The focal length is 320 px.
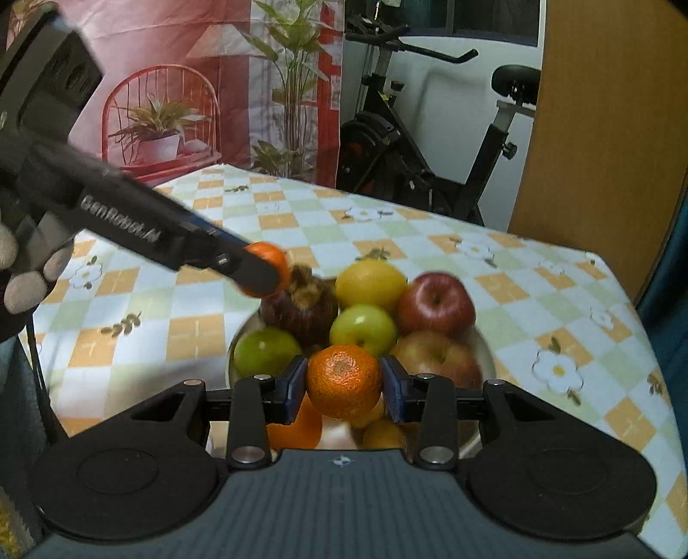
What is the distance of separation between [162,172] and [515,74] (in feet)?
3.52

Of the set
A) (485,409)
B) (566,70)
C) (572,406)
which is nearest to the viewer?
(485,409)

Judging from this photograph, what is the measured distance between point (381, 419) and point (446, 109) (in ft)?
4.46

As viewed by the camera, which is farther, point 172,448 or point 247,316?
point 247,316

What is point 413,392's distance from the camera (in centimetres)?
9.5

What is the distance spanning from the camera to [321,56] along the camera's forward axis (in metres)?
0.98

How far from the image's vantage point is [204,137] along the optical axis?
0.92 metres

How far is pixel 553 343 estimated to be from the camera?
26.1 centimetres

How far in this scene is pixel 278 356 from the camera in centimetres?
19.3

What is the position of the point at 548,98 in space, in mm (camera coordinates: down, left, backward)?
(-323, -362, -403)

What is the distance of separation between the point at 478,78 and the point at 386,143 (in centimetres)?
48.4

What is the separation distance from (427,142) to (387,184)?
33.4 centimetres

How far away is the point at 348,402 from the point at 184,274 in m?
0.28

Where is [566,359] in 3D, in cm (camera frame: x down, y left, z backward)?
(7.1, -21.2, -24.3)

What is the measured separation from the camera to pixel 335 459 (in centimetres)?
5.5

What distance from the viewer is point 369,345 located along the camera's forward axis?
0.680 feet

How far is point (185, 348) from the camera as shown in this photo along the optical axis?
24.4cm

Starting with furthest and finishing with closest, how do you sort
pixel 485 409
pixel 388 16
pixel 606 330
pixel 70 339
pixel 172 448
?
pixel 388 16 → pixel 606 330 → pixel 70 339 → pixel 485 409 → pixel 172 448

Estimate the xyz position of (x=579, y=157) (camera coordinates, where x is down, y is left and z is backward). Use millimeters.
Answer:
(-214, -405, -403)

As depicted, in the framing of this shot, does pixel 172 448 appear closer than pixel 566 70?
Yes

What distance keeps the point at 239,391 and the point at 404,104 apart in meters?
1.57

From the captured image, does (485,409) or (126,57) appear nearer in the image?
(485,409)

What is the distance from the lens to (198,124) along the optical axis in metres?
0.88
